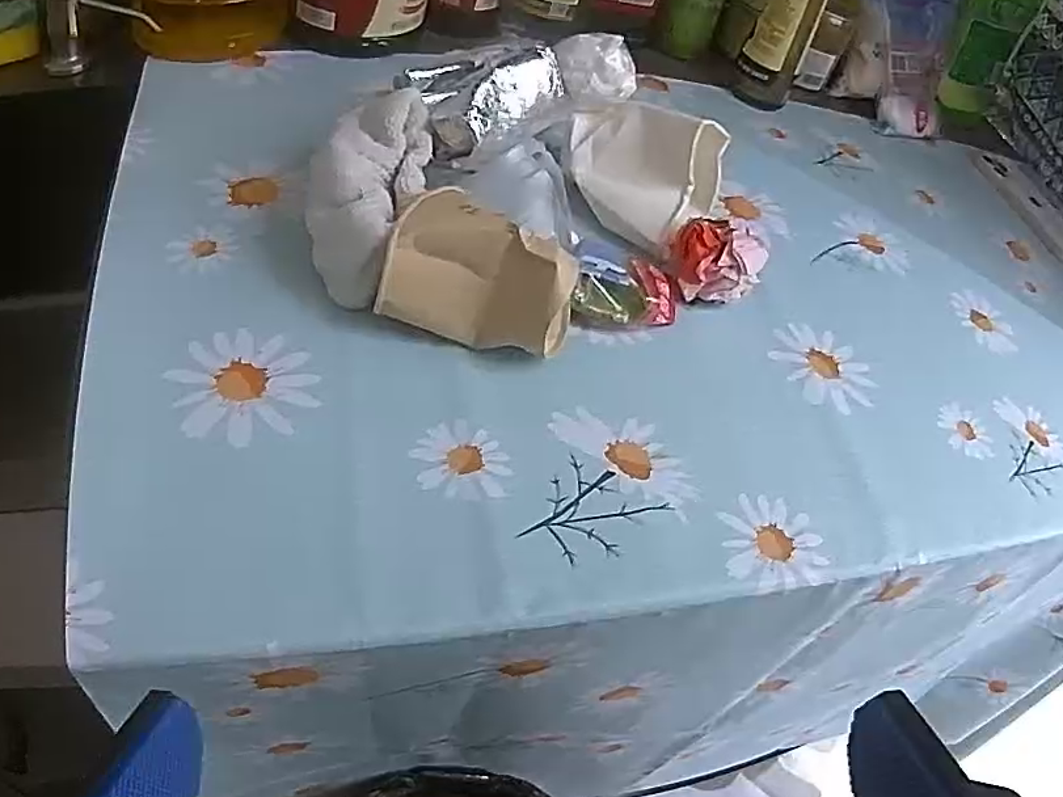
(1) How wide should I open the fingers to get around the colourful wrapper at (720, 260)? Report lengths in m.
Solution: 0.051
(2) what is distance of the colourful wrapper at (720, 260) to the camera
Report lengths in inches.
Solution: 16.0
